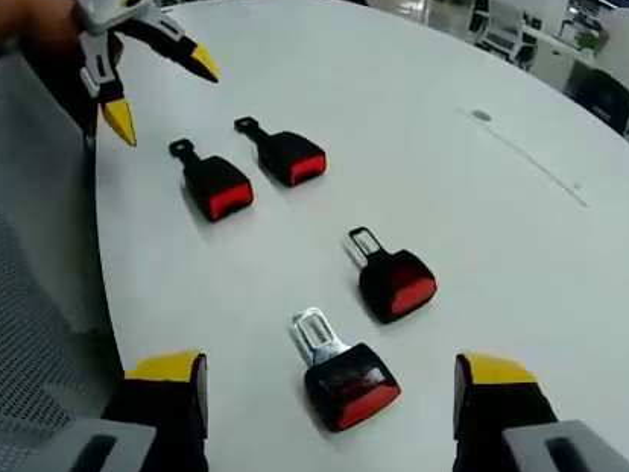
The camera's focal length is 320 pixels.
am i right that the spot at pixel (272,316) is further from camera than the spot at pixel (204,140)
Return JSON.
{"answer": false}
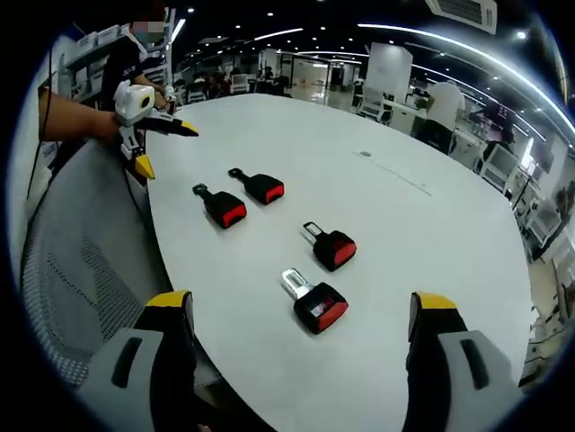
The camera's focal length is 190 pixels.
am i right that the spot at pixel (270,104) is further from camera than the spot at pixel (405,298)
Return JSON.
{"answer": true}
